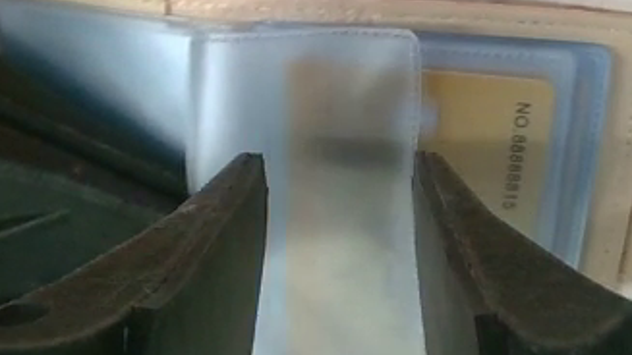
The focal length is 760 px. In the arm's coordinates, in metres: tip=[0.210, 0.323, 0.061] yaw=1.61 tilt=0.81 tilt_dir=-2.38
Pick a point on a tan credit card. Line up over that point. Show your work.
Tan credit card: pixel (493, 120)
Going straight down, the gripper lands at: (363, 156)
Error right in the image ≈ 0.016 m
Error up in the image ≈ 0.003 m
Image right, in the arm's axes = (cos(yaw), sin(yaw)) = (cos(1.61), sin(1.61)) = (-0.039, 0.999)
Image up, in the arm's axes = (-sin(yaw), cos(yaw)) = (-0.999, -0.039)
Move = error right × image right + error up × image up = 0.016 × (-0.039, 0.999) + 0.003 × (-0.999, -0.039) = (-0.004, 0.016) m
Target = tip + move = (0.210, 0.323) + (-0.004, 0.016) = (0.206, 0.339) m
Length of the move = √((-0.004)² + 0.016²) = 0.016 m
Already lined up (within 0.02 m)? 0.016 < 0.02, so yes
